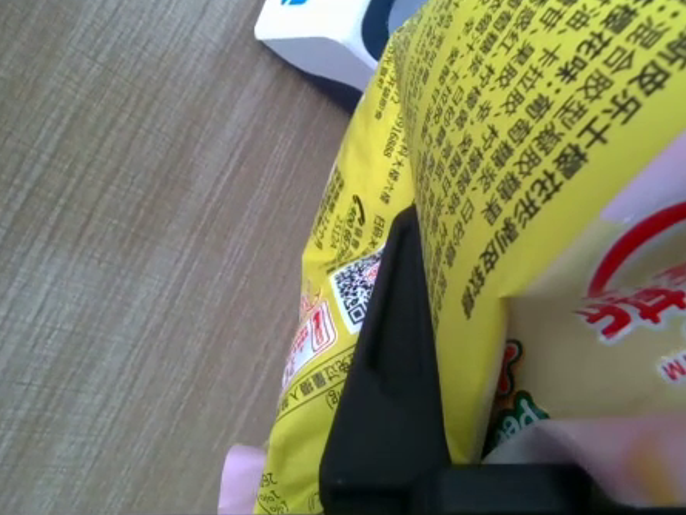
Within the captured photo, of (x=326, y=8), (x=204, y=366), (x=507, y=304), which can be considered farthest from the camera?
(x=204, y=366)

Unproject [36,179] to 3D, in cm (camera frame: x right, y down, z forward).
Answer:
(-10.7, -2.7, 18.8)

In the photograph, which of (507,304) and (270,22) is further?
(270,22)

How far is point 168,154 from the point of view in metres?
0.217

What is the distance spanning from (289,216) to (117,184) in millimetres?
86

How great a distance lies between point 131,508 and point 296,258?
139mm

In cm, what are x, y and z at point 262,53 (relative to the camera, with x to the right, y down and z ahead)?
(-3.6, -9.4, 23.5)

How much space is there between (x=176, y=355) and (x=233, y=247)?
5.6cm

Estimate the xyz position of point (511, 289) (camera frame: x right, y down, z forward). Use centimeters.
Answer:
(2.0, 0.4, 5.9)

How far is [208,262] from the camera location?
242mm

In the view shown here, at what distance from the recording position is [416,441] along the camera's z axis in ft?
0.216

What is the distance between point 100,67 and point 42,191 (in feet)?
0.164

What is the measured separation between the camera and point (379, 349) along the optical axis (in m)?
0.078

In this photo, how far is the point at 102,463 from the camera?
0.231 m

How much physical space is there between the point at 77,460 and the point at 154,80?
6.28 inches

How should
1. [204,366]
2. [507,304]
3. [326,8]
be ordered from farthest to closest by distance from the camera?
[204,366] → [326,8] → [507,304]

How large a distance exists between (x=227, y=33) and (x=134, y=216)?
0.087m

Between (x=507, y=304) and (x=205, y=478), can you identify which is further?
(x=205, y=478)

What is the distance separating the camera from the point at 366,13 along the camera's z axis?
0.665 feet

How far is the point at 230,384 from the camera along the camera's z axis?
268 mm

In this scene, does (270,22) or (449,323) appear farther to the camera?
(270,22)

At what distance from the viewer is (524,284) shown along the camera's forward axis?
0.058 meters

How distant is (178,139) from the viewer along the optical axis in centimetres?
21.8
